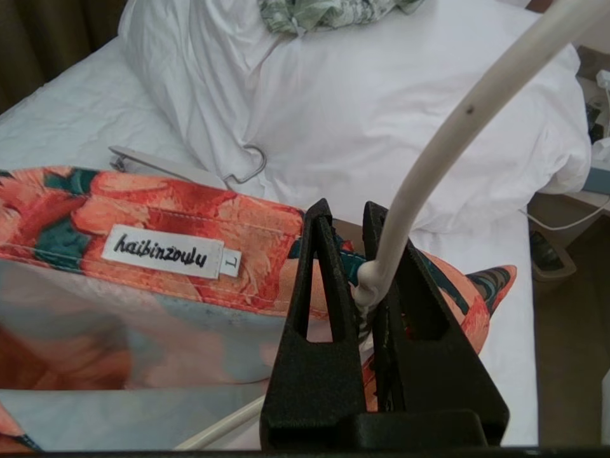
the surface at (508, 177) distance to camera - 80.6 cm.
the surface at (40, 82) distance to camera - 149.3 cm.
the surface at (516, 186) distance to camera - 81.3 cm.
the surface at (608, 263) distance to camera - 149.3 cm.
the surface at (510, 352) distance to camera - 72.4 cm.
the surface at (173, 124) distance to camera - 90.5 cm.
